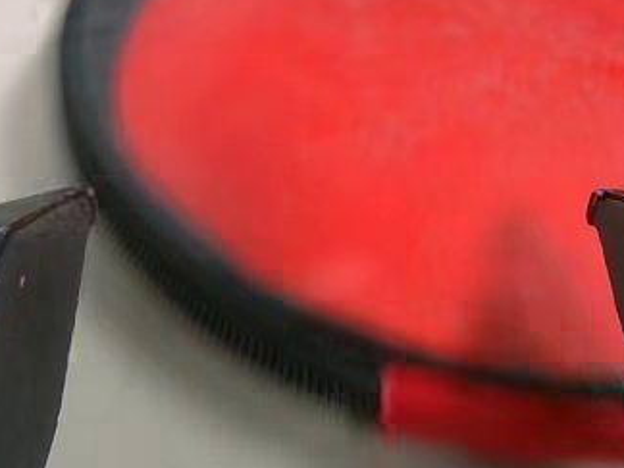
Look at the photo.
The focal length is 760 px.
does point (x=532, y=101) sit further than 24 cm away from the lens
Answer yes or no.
no
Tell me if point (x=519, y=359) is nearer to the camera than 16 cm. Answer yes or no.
yes
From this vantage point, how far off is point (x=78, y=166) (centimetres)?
15.0 cm
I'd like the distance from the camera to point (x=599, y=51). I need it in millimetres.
160 mm
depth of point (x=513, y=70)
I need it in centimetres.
15.4 cm
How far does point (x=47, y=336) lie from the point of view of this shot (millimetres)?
84 mm
